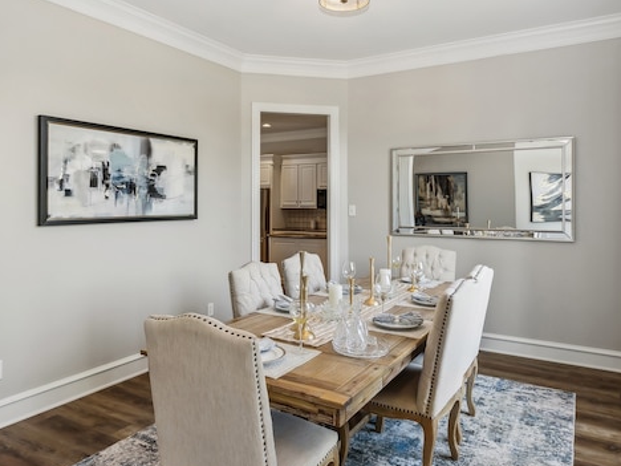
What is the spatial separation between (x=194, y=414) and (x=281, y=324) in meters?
0.99

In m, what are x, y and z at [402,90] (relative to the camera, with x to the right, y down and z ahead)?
(0.89, -1.39, 4.69)

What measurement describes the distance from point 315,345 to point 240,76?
11.1 feet

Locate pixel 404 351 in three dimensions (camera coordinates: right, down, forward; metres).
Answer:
(0.40, 0.51, 2.06)

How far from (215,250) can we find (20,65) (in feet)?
7.21

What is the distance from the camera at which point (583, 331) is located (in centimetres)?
405

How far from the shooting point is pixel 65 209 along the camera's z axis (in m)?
3.04

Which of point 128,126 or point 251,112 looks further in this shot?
point 251,112

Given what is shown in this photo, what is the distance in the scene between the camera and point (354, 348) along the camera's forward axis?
203 centimetres

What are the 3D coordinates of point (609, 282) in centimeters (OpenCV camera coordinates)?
(240, 40, 395)

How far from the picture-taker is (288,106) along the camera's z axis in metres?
4.76

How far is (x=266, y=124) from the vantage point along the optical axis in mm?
6976

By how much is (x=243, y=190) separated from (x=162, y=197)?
1.09 metres

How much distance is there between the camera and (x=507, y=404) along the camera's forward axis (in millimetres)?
3203

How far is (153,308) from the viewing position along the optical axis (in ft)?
12.4

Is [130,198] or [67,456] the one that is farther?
[130,198]

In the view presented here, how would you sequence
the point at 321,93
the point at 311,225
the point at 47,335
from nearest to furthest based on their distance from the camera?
the point at 47,335 < the point at 321,93 < the point at 311,225

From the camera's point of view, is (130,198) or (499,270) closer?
(130,198)

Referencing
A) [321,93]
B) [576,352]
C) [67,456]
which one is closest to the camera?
[67,456]

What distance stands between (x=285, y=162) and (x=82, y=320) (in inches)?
234

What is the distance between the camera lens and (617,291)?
3.93 metres

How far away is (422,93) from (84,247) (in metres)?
3.32

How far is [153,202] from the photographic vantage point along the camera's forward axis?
146 inches
